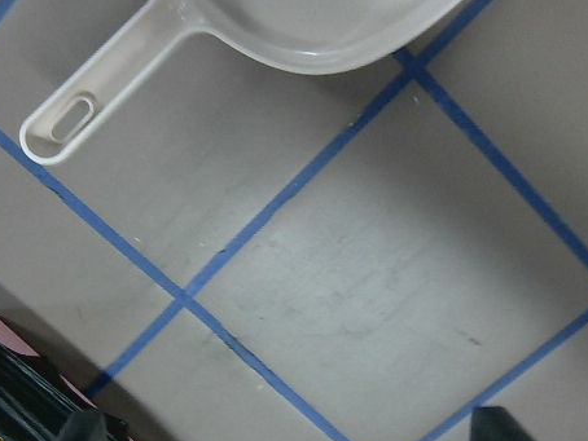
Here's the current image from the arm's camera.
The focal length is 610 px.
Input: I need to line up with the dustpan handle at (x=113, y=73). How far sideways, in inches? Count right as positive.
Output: -3.8
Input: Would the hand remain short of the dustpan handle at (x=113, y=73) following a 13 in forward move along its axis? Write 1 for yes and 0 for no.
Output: 0
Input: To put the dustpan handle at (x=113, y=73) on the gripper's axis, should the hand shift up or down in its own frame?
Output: up
